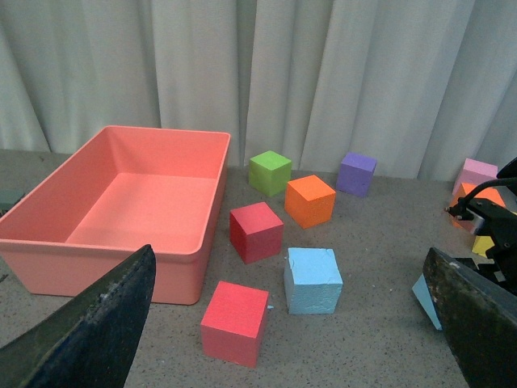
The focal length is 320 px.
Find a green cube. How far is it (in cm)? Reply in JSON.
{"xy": [270, 167], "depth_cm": 61.5}
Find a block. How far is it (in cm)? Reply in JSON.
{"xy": [236, 314], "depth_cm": 34.0}
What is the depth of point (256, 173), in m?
0.64
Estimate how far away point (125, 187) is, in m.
0.63
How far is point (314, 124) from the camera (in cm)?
66.2
